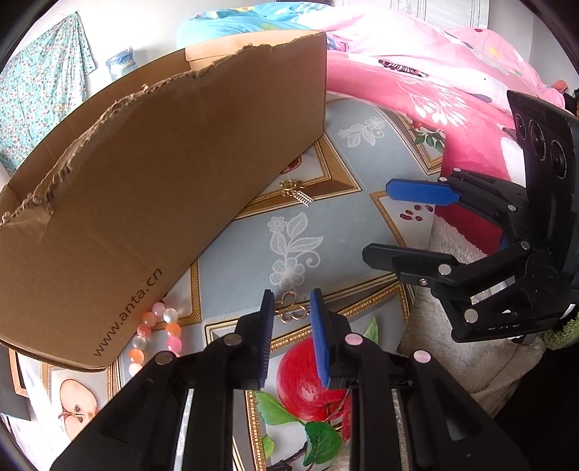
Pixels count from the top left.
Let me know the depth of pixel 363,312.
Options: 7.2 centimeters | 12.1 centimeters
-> 12.1 centimeters
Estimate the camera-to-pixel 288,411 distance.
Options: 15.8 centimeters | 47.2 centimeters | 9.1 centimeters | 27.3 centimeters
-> 9.1 centimeters
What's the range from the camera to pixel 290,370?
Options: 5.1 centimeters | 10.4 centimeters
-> 10.4 centimeters
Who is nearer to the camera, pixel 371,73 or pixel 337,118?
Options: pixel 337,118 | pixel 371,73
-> pixel 337,118
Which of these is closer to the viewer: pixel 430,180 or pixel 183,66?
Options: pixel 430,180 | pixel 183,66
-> pixel 430,180
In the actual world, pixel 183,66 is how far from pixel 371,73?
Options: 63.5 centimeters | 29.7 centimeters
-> 29.7 centimeters
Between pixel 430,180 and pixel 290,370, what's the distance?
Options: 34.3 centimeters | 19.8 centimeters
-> 19.8 centimeters
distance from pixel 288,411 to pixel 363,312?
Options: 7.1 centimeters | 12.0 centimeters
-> 7.1 centimeters
